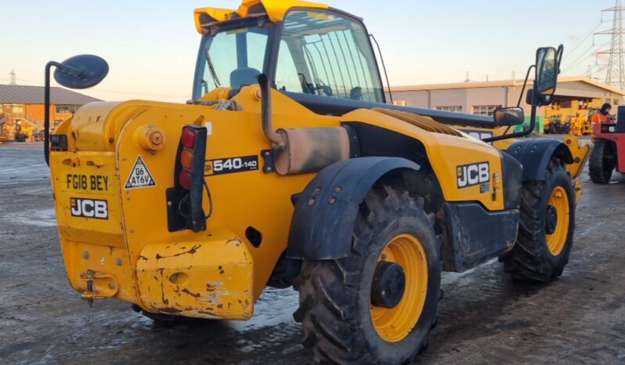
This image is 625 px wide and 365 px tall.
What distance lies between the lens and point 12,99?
63.5 metres

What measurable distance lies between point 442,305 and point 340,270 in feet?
5.98

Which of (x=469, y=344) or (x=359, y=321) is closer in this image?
(x=359, y=321)

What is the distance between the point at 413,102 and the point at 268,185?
49551mm

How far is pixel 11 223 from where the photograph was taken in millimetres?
8789

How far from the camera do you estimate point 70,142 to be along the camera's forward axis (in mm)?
3070

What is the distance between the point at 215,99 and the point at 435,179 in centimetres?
146

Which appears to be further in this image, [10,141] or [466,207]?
[10,141]

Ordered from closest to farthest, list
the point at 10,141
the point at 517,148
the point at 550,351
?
the point at 550,351 < the point at 517,148 < the point at 10,141

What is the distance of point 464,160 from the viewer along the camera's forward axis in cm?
406

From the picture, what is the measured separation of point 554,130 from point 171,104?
4813 cm

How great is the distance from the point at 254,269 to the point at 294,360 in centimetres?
65

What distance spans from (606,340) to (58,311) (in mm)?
3895

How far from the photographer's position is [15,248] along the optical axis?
7066mm

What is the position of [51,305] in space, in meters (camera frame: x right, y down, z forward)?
(-2.08, 0.97, 4.85)

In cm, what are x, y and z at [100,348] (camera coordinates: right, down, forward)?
(-134, 105, 385)

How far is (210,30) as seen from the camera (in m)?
4.63

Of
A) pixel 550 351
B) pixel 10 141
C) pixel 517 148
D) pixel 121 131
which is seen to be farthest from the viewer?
pixel 10 141

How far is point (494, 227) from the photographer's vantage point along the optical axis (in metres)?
4.30

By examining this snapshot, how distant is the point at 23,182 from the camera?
15.1m

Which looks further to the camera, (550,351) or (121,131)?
(550,351)

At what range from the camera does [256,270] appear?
335 centimetres

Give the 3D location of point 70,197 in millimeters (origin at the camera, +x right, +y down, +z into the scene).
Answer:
(-1233, 78, 3113)
